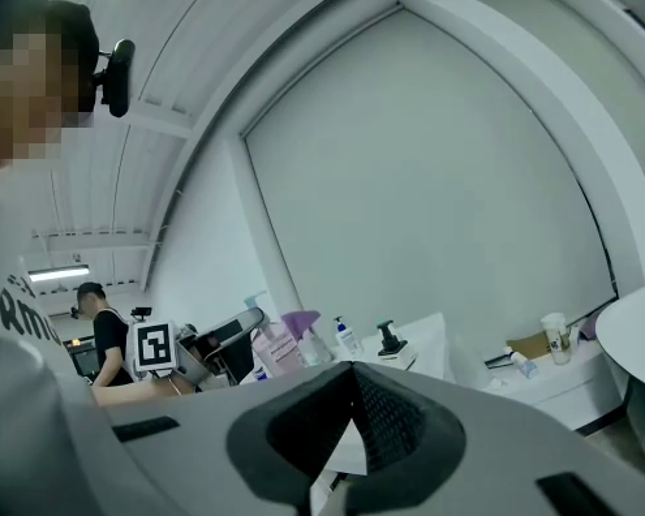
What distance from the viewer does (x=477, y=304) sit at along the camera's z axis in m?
0.64

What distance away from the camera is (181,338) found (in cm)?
24.1

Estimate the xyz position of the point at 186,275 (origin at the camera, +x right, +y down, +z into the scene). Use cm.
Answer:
(-140.8, 16.6, 189.3)

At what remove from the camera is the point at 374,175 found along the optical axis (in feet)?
2.92

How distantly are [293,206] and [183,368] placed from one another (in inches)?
42.18

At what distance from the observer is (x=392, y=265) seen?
2.810ft

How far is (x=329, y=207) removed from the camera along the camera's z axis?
1.04 meters

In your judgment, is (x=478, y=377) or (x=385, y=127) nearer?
(x=478, y=377)

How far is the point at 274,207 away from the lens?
4.227ft

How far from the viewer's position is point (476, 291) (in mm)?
647

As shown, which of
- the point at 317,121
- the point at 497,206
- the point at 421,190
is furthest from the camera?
the point at 317,121

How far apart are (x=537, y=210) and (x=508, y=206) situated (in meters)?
0.12

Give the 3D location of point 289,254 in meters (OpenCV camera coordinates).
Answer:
(-0.200, -0.020, 1.218)

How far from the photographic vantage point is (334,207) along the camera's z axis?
1.03 m

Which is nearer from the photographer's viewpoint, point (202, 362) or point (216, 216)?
point (202, 362)

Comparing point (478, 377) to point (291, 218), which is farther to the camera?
point (291, 218)

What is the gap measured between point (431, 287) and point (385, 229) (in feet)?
1.10

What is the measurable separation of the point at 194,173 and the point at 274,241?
1.27 m

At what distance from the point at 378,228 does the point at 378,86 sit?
2.601ft

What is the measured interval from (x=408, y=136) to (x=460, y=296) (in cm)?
76.7

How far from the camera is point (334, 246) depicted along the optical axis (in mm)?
1035

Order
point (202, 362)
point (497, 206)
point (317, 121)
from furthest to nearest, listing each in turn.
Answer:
point (317, 121) > point (497, 206) > point (202, 362)

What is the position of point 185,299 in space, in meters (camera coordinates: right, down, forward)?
(-1.505, 0.425, 1.970)
